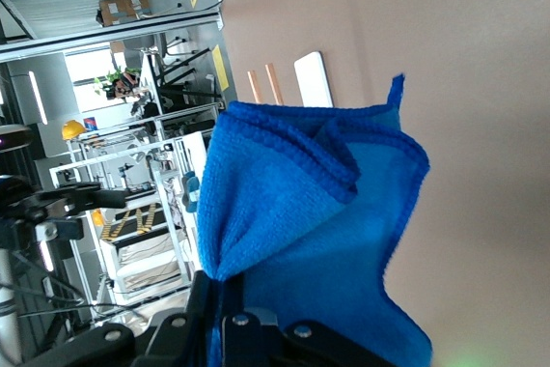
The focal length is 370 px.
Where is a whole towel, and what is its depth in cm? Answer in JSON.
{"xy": [311, 189], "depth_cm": 13.6}
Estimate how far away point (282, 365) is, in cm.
10.7
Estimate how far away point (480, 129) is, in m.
0.47
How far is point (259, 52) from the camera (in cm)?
109.5
